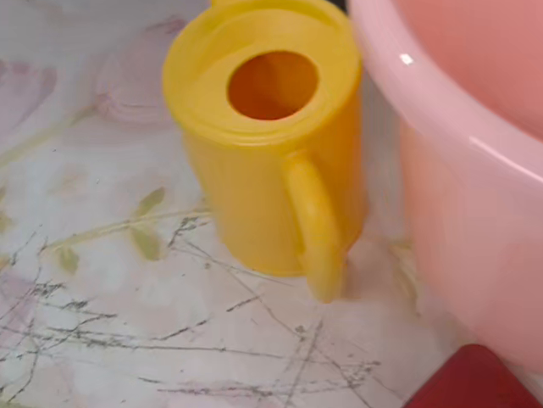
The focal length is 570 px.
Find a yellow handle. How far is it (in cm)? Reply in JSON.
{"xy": [305, 185], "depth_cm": 23.8}
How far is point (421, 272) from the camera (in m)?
0.308
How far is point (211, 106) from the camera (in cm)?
25.3
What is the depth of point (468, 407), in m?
0.266
